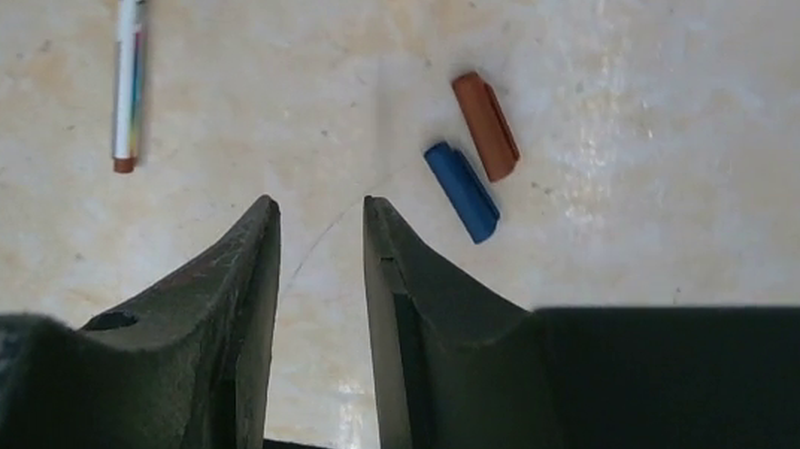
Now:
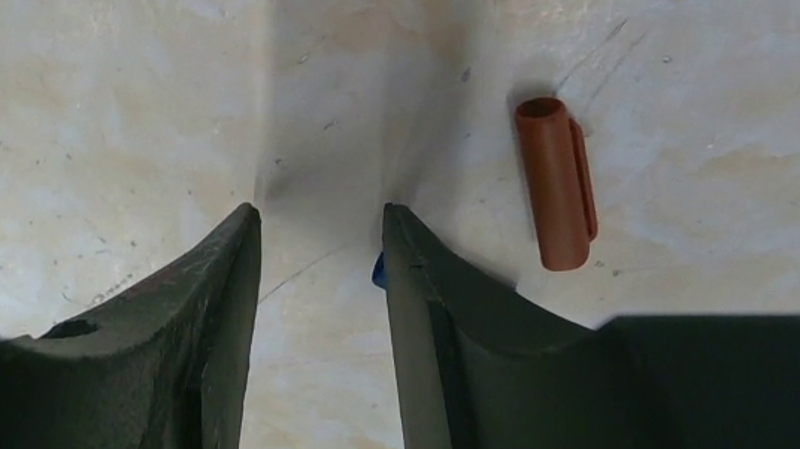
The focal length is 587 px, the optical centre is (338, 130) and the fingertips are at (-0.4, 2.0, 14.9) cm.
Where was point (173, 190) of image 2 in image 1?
[260, 161]
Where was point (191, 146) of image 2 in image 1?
[271, 128]
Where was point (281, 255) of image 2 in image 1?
[328, 203]
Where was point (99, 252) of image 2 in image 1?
[209, 215]
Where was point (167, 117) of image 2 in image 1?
[257, 110]
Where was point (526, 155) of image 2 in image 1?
[462, 108]
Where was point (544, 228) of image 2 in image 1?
[482, 151]
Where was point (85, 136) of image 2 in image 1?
[207, 128]
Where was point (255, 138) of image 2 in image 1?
[309, 117]
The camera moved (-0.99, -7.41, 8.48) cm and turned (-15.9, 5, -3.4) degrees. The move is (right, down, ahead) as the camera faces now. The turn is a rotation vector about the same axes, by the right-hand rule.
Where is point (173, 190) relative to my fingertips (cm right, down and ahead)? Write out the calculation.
Match in image 1: (260, 161)
Lens distortion: small
With the camera's turn undone = (260, 161) rotated by (15.9, -5, 3.4) degrees = (207, -12)
Shift in y = -12 − 190 = -202 px
Pixels from centre = -12 − 130 = -142 px
Depth = (focal length × move down − pixels from centre × move ahead) ÷ shift = (587 × (-7.41) − (-142) × 8.48) ÷ (-202) = (-4349.67 − (-1204.16)) ÷ (-202) = -3145.51 ÷ (-202) = 15.6 cm
Right of the camera = (x − centre x) × depth ÷ focal length = (173 − 338) × 15.6 ÷ 587 = -4.4 cm
Down from the camera = (y − centre y) × depth ÷ focal length = (190 − 130) × 15.6 ÷ 587 = 1.6 cm
From the fingertips = (right, down, depth) − fingertips = (-4.4, 1.6, 15.6) − (-0.4, 2.0, 14.9) = (-4.0, -0.4, 0.7) cm
Between the fingers? maybe
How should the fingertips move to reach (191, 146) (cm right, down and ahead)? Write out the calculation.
Match in image 1: (271, 128)
Lens distortion: small
With the camera's turn undone = (271, 128) rotated by (15.9, -5, 3.4) degrees = (219, -47)
Shift in y = -47 − 146 = -193 px
Pixels from centre = -47 − 130 = -177 px
Depth = (focal length × move down − pixels from centre × move ahead) ÷ shift = (587 × (-7.41) − (-177) × 8.48) ÷ (-193) = (-4349.67 − (-1500.96)) ÷ (-193) = -2848.71 ÷ (-193) = 14.8 cm
Right of the camera = (x − centre x) × depth ÷ focal length = (191 − 338) × 14.8 ÷ 587 = -3.7 cm
Down from the camera = (y − centre y) × depth ÷ focal length = (146 − 130) × 14.8 ÷ 587 = 0.4 cm
From the fingertips = (right, down, depth) − fingertips = (-3.7, 0.4, 14.8) − (-0.4, 2.0, 14.9) = (-3.3, -1.6, -0.1) cm
Between the fingers? maybe
